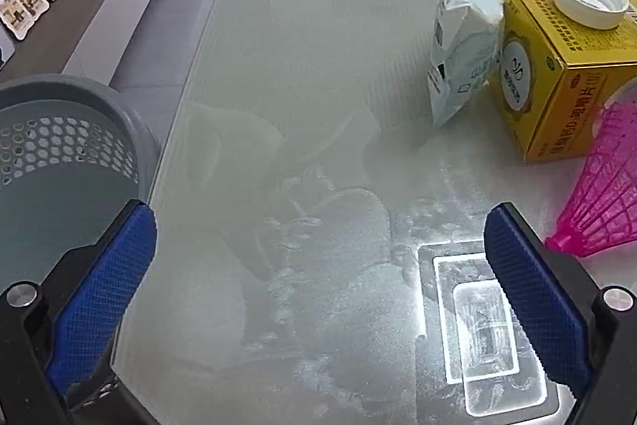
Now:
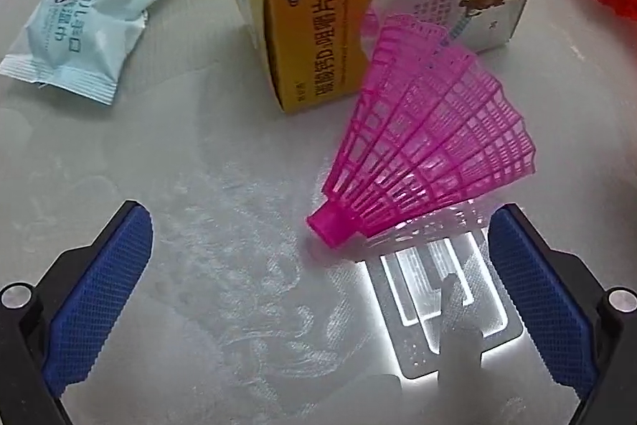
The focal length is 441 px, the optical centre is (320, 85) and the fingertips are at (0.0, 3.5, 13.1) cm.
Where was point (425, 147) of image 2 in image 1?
[633, 197]
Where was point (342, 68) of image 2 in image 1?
[575, 136]
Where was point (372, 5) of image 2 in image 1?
[612, 96]
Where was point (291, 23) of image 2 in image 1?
[564, 99]
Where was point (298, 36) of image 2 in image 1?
[563, 109]
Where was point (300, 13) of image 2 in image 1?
[572, 94]
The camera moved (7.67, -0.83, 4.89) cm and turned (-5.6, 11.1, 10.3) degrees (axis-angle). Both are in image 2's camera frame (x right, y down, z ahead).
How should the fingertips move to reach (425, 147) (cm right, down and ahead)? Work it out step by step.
Match in image 1: (633, 197)
Lens distortion: too large to triangulate
Depth ≈ 12.6 cm
Right of the camera = (x - centre x) · depth / focal length = (425 - 320) · 12.6 / 441 = 3.0 cm
Down from the camera = (y - centre y) · depth / focal length = (147 - 85) · 12.6 / 441 = 1.8 cm
From the fingertips = (right, down, depth) - fingertips = (3.0, 1.8, 12.6) - (0.0, 3.5, 13.1) = (3.0, -1.7, -0.5) cm
Between the fingers? maybe
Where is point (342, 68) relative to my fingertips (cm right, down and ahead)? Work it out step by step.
Match in image 1: (575, 136)
Lens distortion: too large to triangulate
Depth ≈ 16.8 cm
Right of the camera = (x - centre x) · depth / focal length = (342 - 320) · 16.8 / 441 = 0.8 cm
Down from the camera = (y - centre y) · depth / focal length = (68 - 85) · 16.8 / 441 = -0.6 cm
From the fingertips = (right, down, depth) - fingertips = (0.8, -0.6, 16.8) - (0.0, 3.5, 13.1) = (0.8, -4.1, 3.7) cm
Between the fingers? no
